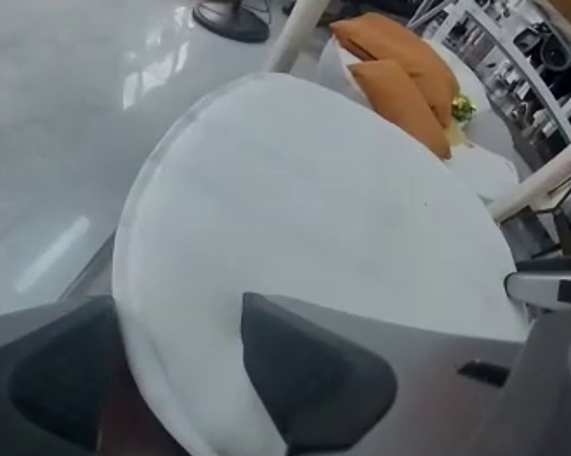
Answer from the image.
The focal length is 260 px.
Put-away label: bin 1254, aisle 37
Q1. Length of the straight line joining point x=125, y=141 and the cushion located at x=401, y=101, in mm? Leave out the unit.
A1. 850

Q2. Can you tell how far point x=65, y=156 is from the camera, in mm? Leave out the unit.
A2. 508

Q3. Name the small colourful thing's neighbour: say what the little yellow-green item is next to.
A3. The orange cushions

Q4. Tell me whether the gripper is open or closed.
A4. Open

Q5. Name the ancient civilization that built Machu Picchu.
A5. The Inca

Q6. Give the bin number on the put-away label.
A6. 1254

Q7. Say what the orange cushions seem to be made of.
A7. Fabric

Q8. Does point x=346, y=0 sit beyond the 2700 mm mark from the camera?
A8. no

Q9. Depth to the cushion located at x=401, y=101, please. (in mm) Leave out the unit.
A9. 791

